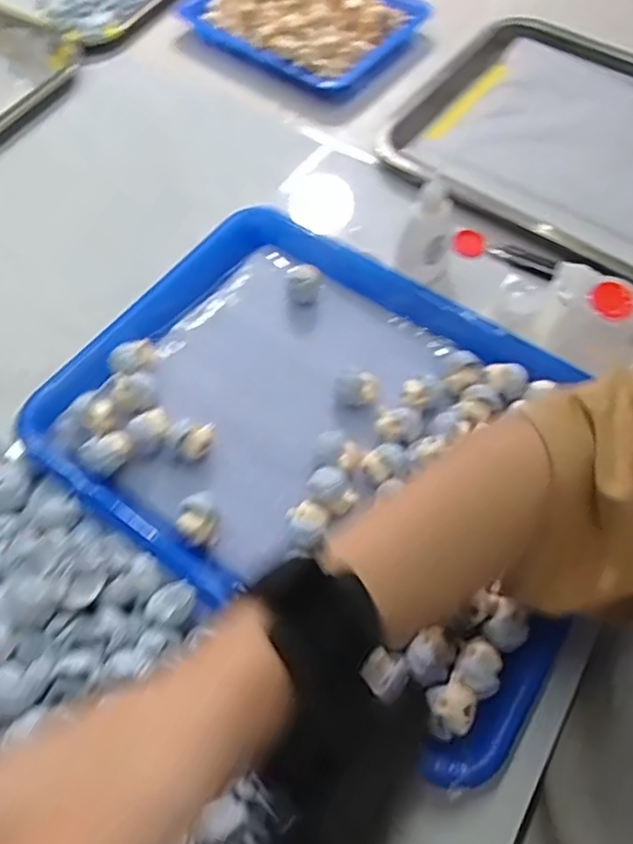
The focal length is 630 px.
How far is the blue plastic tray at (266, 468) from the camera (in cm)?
39.4
